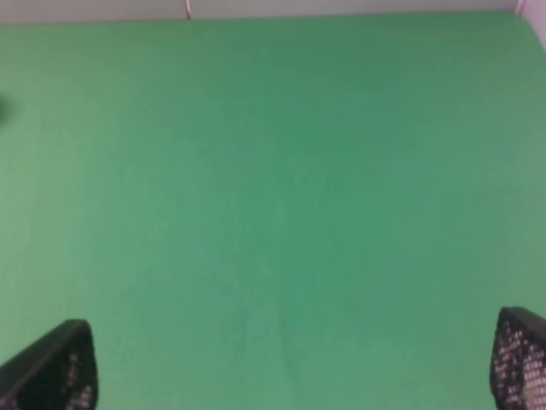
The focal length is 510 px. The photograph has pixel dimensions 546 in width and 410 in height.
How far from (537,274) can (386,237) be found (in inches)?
4.62

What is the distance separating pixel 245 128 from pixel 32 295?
0.245m

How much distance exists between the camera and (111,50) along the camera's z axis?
59.7 cm

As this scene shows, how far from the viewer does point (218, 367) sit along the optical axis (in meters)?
0.361

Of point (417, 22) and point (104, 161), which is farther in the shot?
point (417, 22)

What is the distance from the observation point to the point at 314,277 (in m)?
0.405

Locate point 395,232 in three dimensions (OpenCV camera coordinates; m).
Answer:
(0.104, 0.020, 0.431)

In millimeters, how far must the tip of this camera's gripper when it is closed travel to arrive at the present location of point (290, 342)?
260

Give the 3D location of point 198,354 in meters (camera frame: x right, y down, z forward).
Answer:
(-0.051, 0.103, 0.367)

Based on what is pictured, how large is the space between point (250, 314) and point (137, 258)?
0.106 meters

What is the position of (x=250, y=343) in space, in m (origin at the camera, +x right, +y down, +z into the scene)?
(-0.015, 0.097, 0.371)

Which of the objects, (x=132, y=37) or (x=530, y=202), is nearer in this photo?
(x=530, y=202)

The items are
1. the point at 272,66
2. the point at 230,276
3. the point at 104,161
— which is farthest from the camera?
the point at 272,66

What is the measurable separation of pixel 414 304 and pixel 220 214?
175 millimetres

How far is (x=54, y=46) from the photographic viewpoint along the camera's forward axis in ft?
1.979

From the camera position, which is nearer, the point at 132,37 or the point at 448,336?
the point at 448,336

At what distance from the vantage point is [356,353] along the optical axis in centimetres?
36.5

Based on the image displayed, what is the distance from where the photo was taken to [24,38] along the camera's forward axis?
0.614 meters

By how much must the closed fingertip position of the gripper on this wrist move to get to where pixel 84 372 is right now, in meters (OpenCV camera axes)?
(-0.045, 0.005, -0.006)

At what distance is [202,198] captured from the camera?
1.502 ft

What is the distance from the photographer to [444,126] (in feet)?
1.681

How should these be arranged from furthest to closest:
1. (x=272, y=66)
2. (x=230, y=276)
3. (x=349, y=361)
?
1. (x=272, y=66)
2. (x=230, y=276)
3. (x=349, y=361)

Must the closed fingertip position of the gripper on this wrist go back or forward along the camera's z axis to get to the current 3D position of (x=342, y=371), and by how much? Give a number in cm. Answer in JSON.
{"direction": "forward", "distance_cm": 23.8}

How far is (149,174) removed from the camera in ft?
1.564

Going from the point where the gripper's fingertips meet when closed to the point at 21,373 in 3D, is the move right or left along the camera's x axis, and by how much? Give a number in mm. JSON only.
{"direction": "left", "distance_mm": 49}

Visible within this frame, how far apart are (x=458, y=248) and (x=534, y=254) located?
5.8 cm

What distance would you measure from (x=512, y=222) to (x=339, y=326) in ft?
0.589
